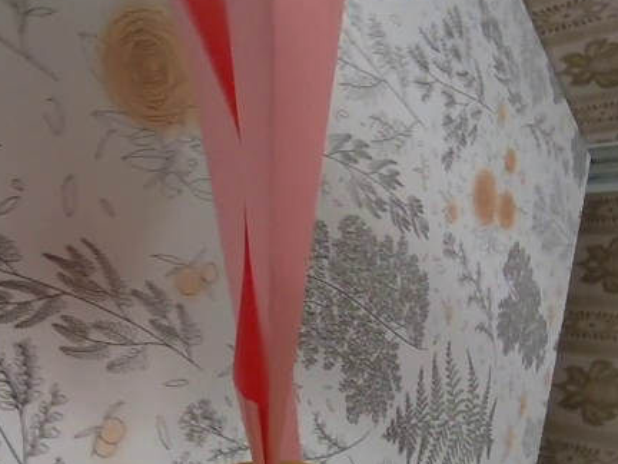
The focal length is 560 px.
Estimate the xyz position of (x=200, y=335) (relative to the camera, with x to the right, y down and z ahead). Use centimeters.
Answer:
(-4.2, 4.0, 21.2)

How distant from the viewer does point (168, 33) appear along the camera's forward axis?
0.670 feet

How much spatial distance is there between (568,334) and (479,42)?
359 millimetres

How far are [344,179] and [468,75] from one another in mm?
162

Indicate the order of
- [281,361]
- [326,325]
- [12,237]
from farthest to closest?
[326,325], [12,237], [281,361]

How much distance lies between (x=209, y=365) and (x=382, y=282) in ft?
0.418

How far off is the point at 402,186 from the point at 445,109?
0.074 meters

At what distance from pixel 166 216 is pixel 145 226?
1.0cm

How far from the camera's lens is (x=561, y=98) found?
0.546 m

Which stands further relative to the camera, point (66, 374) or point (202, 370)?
point (202, 370)

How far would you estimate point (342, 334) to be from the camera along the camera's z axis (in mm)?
283

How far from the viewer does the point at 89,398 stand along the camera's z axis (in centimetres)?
17.6

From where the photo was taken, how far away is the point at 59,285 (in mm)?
169

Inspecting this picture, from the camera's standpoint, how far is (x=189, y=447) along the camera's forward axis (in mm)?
207

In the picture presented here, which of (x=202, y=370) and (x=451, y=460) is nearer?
(x=202, y=370)

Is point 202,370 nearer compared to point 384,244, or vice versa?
point 202,370

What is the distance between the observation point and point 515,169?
462 millimetres

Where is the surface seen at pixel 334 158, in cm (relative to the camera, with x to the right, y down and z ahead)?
(1.2, -3.6, 27.9)

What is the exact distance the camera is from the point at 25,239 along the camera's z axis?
16.1 centimetres

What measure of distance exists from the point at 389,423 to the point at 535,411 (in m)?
0.246

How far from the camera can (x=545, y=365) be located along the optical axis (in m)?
0.520

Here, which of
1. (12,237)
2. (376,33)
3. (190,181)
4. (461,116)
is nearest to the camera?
(12,237)

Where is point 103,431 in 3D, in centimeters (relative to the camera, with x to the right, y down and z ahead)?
(-6.9, 6.7, 17.9)
